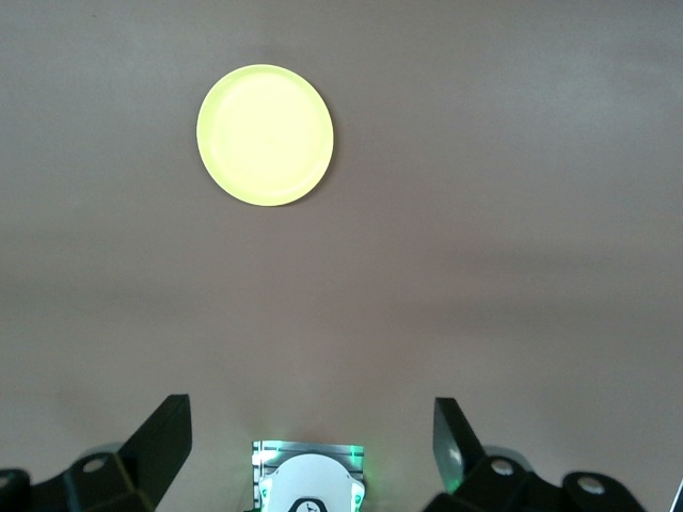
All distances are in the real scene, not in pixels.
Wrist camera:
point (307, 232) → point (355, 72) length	230 mm
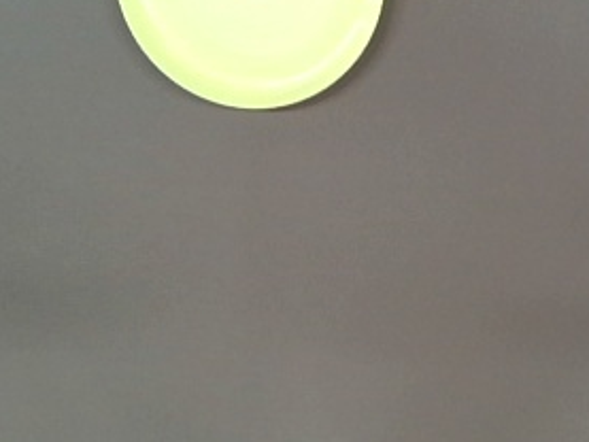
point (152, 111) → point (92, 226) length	103 mm
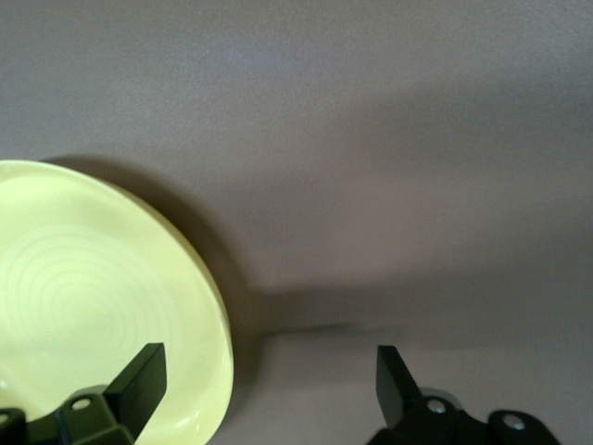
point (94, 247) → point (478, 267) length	183 mm
